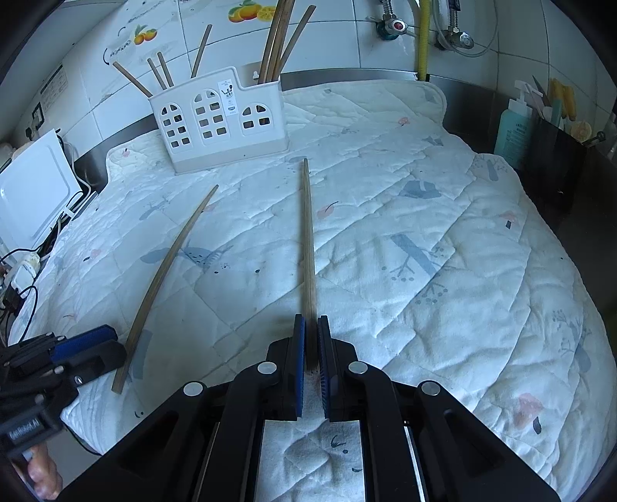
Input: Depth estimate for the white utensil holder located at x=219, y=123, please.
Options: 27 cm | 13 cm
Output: 27 cm
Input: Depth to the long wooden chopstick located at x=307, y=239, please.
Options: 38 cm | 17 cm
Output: 17 cm
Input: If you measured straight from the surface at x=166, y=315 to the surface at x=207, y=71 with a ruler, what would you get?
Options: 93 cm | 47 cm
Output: 47 cm
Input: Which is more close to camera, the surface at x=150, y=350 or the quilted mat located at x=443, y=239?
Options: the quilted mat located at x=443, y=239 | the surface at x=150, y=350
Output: the surface at x=150, y=350
